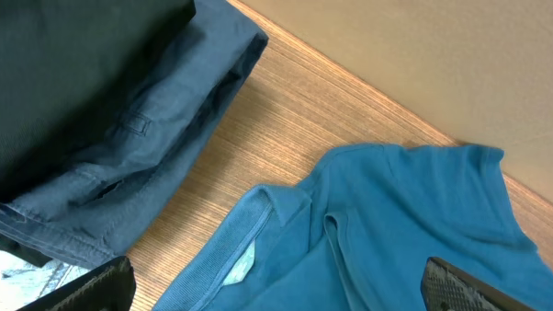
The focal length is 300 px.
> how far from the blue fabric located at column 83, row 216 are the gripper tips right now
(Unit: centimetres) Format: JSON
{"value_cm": 17.5}
